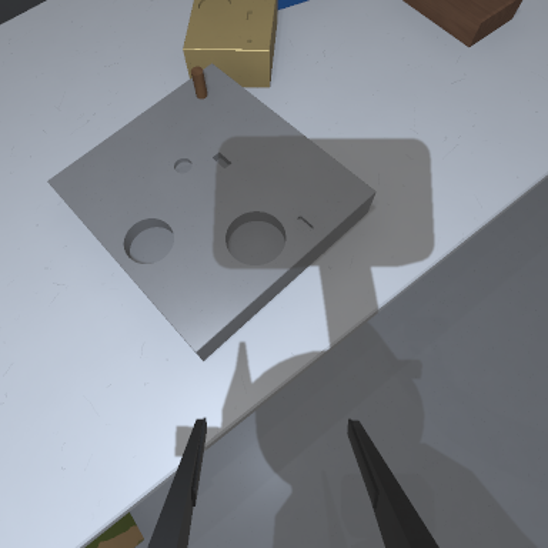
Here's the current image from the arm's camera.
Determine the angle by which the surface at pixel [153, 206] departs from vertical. 90 deg.
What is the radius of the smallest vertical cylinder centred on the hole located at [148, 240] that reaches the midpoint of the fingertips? 18 centimeters.
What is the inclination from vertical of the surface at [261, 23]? 90 deg.
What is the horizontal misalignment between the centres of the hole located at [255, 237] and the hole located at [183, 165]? 10 centimeters.
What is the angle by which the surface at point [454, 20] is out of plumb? 0 deg.
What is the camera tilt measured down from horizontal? 68 deg.
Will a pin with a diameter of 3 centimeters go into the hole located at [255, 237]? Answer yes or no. Yes.
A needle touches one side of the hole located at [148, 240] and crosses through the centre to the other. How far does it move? 4 centimeters.
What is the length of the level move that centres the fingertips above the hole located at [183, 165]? 23 centimeters.
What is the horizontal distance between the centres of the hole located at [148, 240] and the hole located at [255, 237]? 9 centimeters.
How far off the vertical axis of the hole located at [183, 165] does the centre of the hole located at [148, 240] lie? 8 centimeters.
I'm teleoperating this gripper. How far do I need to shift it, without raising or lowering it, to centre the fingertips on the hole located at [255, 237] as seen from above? 15 centimeters.
